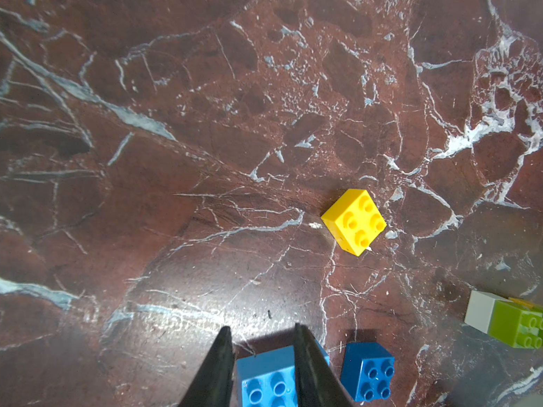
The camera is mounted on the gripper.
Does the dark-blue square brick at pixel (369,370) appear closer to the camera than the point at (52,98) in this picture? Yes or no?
no
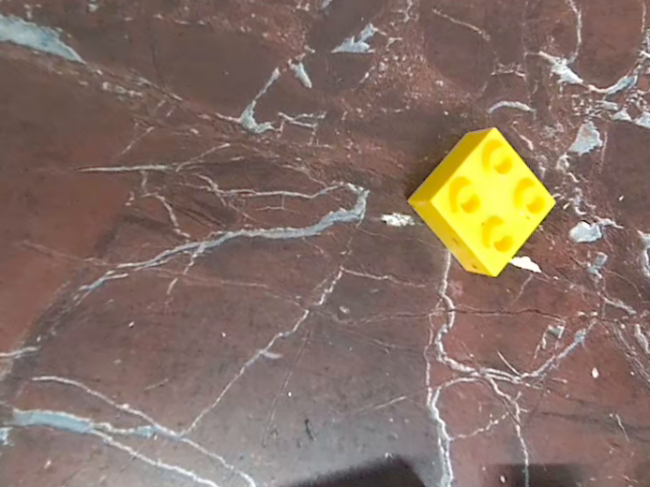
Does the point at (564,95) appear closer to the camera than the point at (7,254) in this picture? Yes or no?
no
